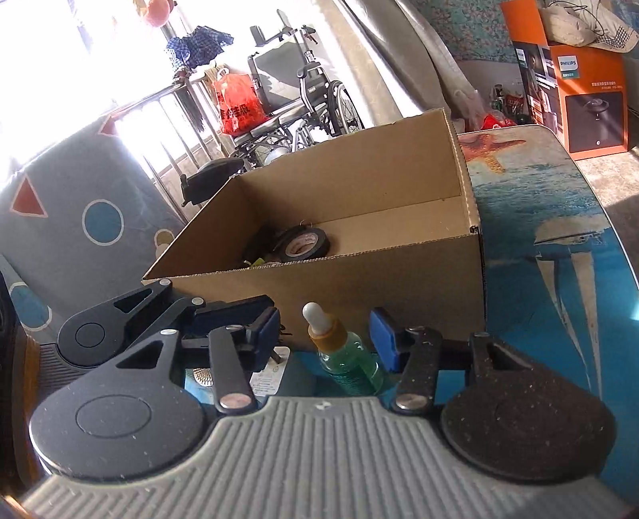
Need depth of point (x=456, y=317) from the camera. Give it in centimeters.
17.7 cm

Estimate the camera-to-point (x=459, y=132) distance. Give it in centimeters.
124.7 cm

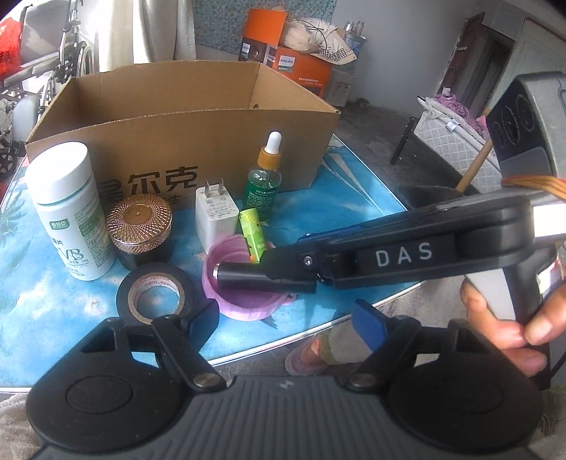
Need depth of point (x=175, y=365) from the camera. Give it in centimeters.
6.4 cm

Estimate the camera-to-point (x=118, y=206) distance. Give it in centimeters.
19.1 cm

